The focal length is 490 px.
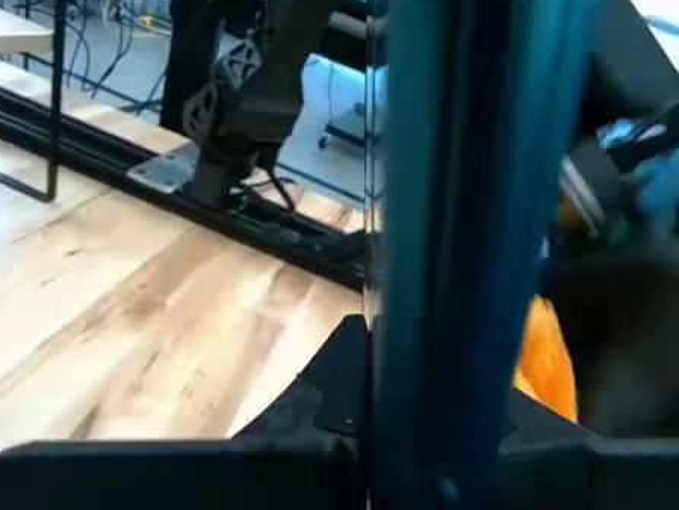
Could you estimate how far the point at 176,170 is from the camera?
528 millimetres

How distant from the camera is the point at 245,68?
413mm

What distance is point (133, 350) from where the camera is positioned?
1.125 feet

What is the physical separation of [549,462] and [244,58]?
1.384 ft

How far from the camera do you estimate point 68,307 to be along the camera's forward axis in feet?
1.169

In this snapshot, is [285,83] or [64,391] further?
[285,83]

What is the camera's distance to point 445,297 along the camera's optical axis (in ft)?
0.170

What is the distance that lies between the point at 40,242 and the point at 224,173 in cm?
17.5

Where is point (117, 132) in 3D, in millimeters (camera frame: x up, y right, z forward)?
(150, -273, 601)

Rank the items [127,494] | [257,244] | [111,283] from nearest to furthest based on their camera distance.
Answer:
[127,494]
[111,283]
[257,244]

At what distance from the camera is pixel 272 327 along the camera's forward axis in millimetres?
412

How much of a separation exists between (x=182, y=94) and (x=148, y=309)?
0.198 metres

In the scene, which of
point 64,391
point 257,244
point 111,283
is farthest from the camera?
point 257,244

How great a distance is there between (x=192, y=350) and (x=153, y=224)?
170mm

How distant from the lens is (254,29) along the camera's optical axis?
0.397 m

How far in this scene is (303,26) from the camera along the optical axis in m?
0.405

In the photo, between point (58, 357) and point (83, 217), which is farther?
point (83, 217)

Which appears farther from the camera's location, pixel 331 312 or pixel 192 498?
pixel 331 312

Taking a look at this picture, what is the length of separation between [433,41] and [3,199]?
0.503 m

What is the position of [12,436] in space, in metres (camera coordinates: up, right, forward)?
(-0.099, -0.179, 0.267)

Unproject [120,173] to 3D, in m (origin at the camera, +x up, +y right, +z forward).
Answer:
(0.083, -0.223, 0.499)

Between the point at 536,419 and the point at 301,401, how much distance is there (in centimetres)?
3.1

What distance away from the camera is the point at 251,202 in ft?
1.761
